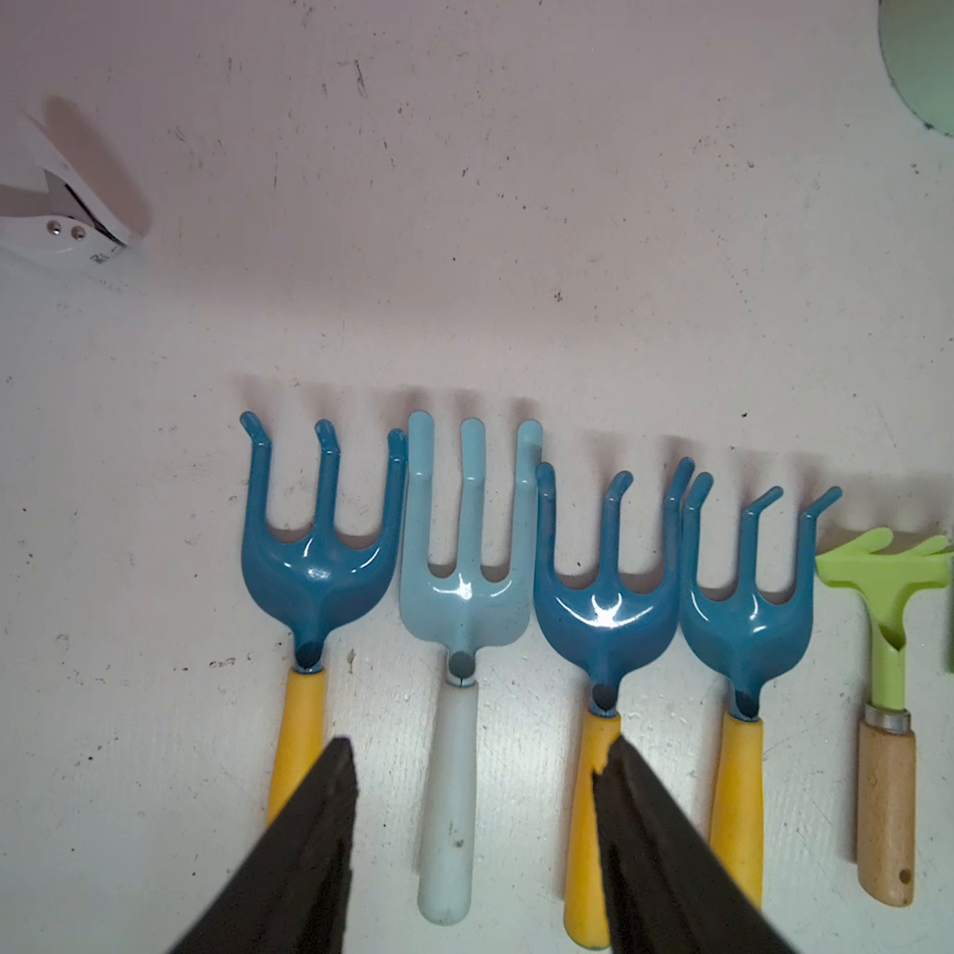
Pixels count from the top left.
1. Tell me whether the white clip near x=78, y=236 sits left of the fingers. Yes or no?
yes
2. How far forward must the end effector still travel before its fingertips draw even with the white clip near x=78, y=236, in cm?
~17.8 centimeters
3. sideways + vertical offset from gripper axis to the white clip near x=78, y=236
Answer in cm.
left by 16.5 centimeters, up by 6.9 centimeters
